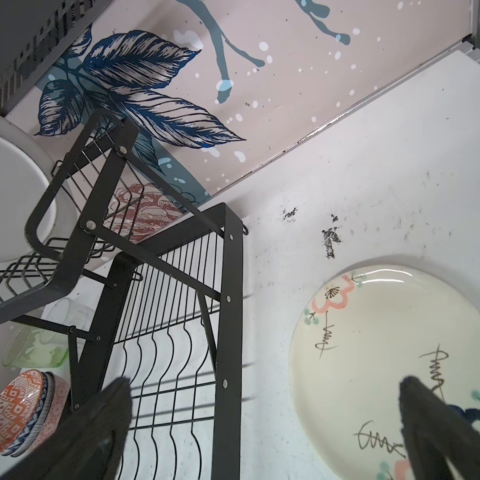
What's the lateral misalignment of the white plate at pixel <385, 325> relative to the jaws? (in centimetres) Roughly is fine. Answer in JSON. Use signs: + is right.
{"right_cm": 13}
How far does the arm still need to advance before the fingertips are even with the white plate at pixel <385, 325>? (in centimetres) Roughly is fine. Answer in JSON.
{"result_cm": 16}
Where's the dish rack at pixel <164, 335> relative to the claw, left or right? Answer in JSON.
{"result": "left"}
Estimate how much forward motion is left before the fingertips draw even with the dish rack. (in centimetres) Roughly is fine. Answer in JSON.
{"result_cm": 27}
